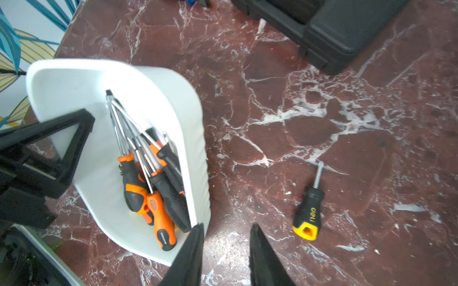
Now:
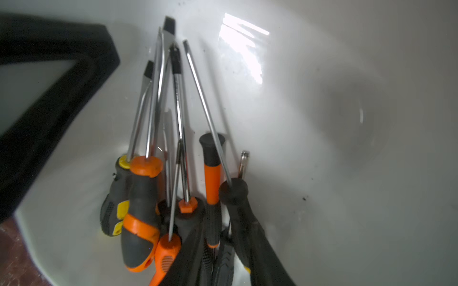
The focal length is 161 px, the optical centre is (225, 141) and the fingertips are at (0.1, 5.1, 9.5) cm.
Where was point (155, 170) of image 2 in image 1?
[128, 157]
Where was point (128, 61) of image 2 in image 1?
[101, 116]
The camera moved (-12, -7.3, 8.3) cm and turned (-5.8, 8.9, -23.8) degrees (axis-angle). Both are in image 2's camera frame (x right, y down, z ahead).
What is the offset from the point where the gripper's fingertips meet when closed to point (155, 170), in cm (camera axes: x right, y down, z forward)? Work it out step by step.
Match in image 1: (128, 157)
Lens distortion: small
With the camera's turn undone = (128, 157) rotated by (5.8, -8.9, 23.8) degrees = (95, 91)
Disparity in y = 91 - 170 = -79 px
Pixels from centre = 91 - 141 = -50 px
Depth = (focal length × move down - pixels from centre × move ahead) / disparity = (161 × (-7.3) - (-50) × 8.3) / (-79) = (-1175.3 - (-415)) / (-79) = -760.3 / (-79) = 9.6 cm
Right of the camera = (x - centre x) × depth / focal length = (155 - 225) × 9.6 / 161 = -4.2 cm
Down from the camera = (y - centre y) × depth / focal length = (170 - 141) × 9.6 / 161 = 1.7 cm
Offset = (right, down, depth) - fingertips = (-4.2, 1.7, 9.6) - (0.1, 5.1, 9.5) = (-4.3, -3.4, 0.1) cm
Would closing now pinch that exact spot? no
